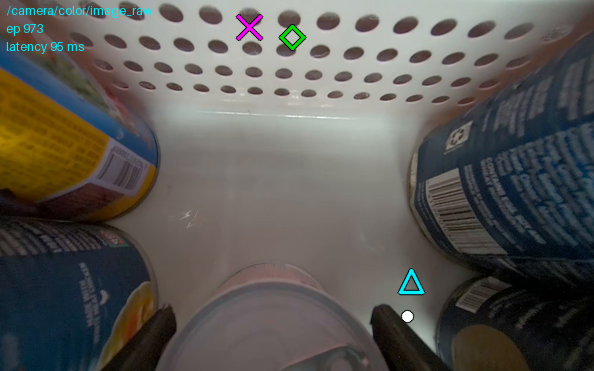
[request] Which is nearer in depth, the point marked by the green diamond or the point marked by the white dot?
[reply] The point marked by the green diamond
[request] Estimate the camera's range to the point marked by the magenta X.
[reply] 9.6 centimetres
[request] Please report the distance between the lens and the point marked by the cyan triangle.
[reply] 15.0 centimetres
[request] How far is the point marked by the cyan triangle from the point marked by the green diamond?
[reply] 13.3 centimetres
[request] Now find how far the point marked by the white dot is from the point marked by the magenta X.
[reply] 15.5 centimetres
